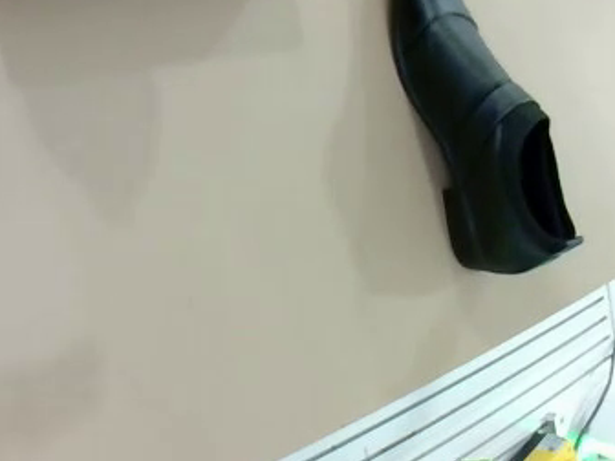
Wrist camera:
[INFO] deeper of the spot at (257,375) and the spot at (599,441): the spot at (599,441)
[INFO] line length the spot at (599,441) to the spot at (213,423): 63.5 cm
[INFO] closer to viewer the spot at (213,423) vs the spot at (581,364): the spot at (213,423)
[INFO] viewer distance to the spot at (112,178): 39.4 cm
